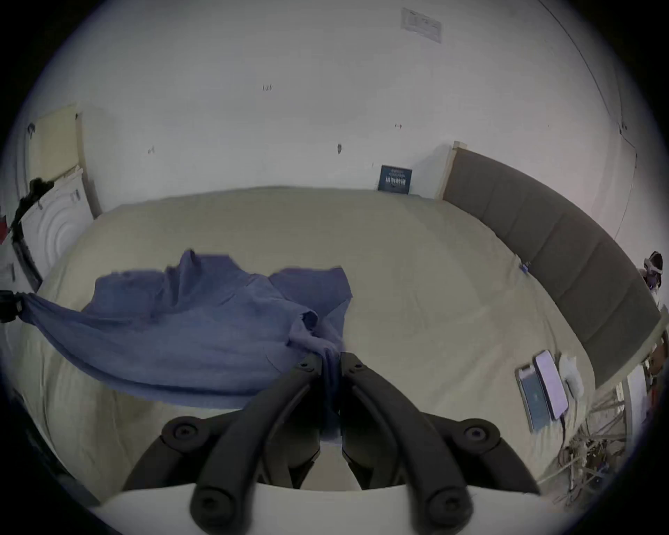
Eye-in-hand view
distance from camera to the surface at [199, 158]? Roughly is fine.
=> 70 cm
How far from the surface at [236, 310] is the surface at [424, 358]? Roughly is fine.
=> 29 cm
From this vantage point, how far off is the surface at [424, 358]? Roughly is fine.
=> 27 cm
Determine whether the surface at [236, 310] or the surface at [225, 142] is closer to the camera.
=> the surface at [236, 310]
